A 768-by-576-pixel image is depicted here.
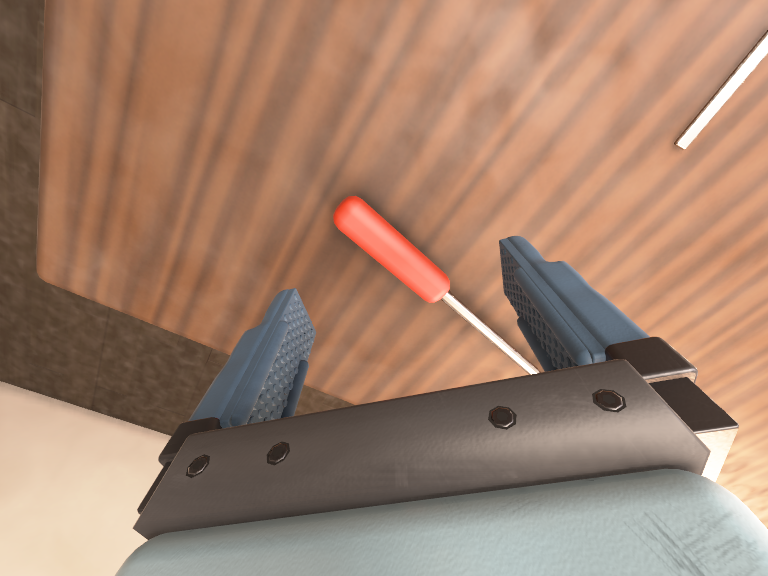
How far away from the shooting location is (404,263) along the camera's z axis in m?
0.197

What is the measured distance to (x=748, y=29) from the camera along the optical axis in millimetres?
155

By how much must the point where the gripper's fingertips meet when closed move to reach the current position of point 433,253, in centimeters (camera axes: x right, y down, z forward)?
(2.6, -2.4, 6.2)

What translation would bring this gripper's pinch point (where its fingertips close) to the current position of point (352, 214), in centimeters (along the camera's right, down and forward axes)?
(-2.5, -4.3, 2.9)

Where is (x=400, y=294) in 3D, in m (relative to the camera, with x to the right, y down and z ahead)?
(0.012, 0.005, 0.232)

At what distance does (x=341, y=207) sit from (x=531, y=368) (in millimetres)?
188

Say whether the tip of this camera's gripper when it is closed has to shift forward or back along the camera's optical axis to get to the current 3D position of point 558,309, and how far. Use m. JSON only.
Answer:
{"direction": "back", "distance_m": 0.062}

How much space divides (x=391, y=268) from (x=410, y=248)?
0.017 m

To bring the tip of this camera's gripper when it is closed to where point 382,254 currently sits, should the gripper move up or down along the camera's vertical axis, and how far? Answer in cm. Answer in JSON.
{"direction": "up", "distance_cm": 2.1}

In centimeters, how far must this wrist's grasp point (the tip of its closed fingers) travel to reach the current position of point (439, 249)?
7.2

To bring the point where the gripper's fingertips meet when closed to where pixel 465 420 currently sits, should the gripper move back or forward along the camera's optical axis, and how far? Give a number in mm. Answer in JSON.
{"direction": "back", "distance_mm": 95}

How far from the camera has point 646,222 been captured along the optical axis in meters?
0.203

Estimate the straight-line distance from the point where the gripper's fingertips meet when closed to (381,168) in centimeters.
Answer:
8.0

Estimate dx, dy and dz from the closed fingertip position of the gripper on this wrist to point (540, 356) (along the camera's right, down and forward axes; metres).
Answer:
(0.046, 0.022, -0.044)

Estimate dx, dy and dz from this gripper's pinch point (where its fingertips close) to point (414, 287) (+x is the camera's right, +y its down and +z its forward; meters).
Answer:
(0.012, -0.001, 0.053)

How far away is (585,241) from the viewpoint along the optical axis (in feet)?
0.688

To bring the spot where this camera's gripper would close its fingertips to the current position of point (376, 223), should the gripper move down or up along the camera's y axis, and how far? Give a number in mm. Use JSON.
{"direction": "up", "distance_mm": 38}

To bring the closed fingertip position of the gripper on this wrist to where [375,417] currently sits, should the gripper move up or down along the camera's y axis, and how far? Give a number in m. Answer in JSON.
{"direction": "down", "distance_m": 0.025}

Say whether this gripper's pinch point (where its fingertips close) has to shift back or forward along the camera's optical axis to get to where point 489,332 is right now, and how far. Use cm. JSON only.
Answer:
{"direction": "forward", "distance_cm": 7.8}
